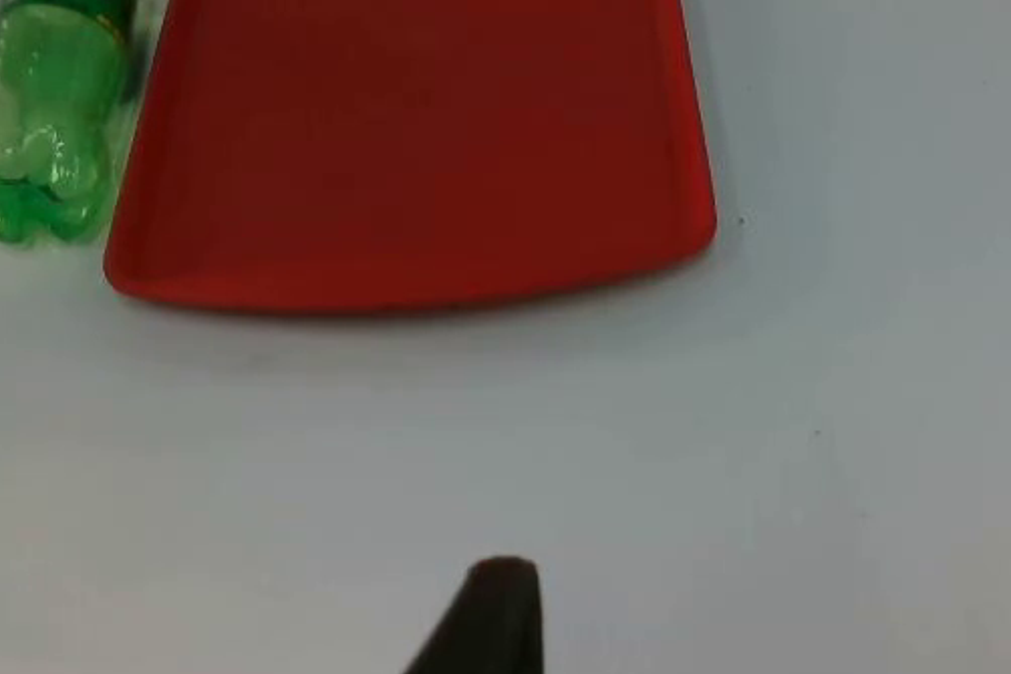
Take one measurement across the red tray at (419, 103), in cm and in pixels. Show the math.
True span ~ 25.5 cm
Opposite edges: (152, 81), (680, 20)
Span in pixels = sqrt((680 - 152)**2 + (81 - 20)**2) = 532 px
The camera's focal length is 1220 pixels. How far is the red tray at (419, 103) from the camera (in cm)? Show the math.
Depth = focal length * true span / span in pixels = 1220 * 25.5 / 532 = 58.5 cm
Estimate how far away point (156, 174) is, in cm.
55.2
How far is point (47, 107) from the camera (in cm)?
52.1
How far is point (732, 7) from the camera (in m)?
0.626
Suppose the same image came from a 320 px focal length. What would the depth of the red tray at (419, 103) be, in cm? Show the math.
Depth = focal length * true span / span in pixels = 320 * 25.5 / 532 = 15.3 cm
